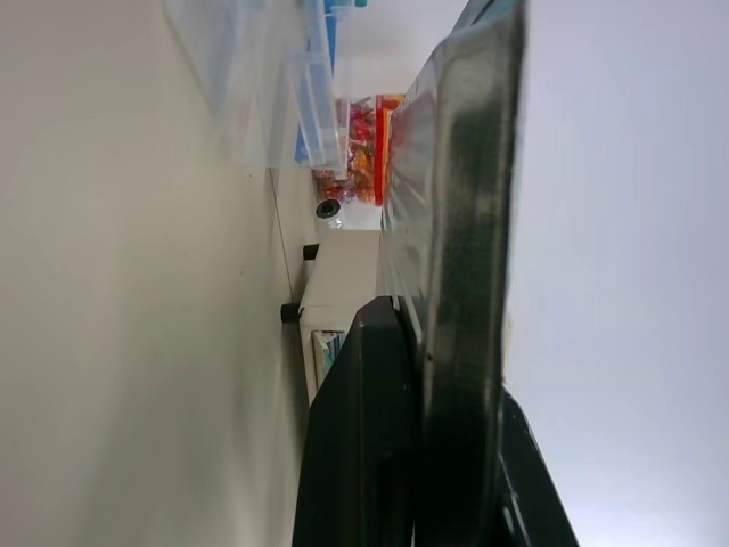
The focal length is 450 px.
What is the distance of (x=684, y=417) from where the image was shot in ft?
2.512

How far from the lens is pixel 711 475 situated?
78.3 cm

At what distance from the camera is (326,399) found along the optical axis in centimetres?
6.6

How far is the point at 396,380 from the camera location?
0.210 ft

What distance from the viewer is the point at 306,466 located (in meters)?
0.061

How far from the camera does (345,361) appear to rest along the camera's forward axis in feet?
0.232

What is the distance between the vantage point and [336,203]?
1.776 ft

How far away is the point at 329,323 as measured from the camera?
12.68 inches
